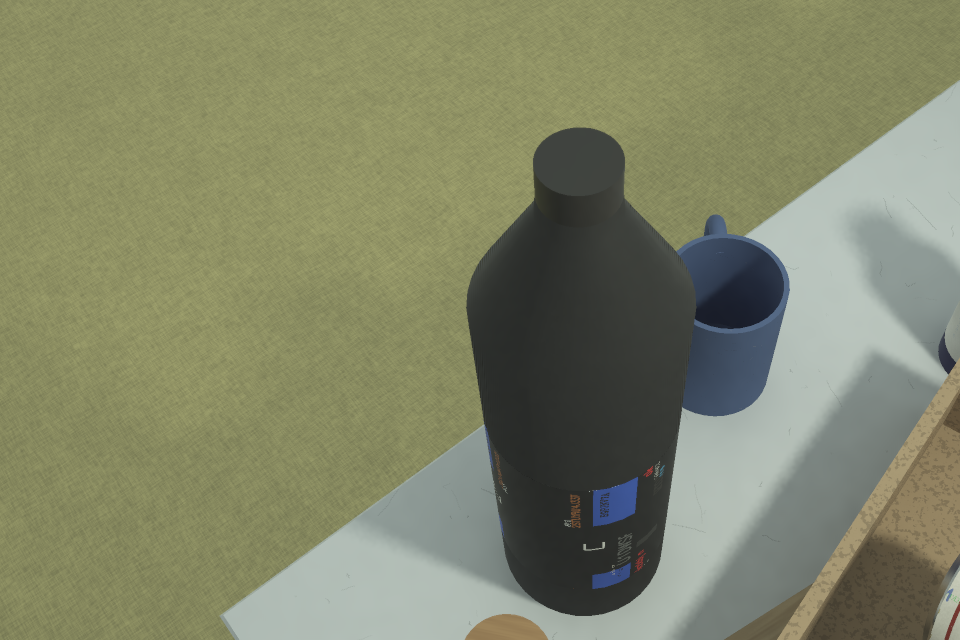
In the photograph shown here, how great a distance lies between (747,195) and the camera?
1514mm

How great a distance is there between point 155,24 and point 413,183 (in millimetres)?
577

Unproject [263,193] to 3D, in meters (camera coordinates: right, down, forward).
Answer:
(-0.311, -0.182, 1.587)

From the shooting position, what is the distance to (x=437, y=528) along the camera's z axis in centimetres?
62.8

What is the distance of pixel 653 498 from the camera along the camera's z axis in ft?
1.640

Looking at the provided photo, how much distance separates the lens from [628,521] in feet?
1.643

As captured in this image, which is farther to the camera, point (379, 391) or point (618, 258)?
point (379, 391)

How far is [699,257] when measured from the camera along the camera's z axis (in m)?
0.627

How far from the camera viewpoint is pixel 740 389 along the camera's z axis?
63.1 centimetres

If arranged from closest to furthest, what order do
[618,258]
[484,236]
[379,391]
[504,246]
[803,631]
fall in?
1. [618,258]
2. [504,246]
3. [803,631]
4. [379,391]
5. [484,236]

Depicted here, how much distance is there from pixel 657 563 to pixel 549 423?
0.683ft

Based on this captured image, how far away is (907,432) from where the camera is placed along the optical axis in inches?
25.10

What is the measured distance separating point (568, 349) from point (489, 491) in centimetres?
26.3

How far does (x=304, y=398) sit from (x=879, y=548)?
90.4 centimetres

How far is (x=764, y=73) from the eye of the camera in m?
1.641

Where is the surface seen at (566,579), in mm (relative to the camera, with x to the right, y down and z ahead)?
(43, 129, 551)

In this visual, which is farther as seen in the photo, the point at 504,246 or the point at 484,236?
the point at 484,236
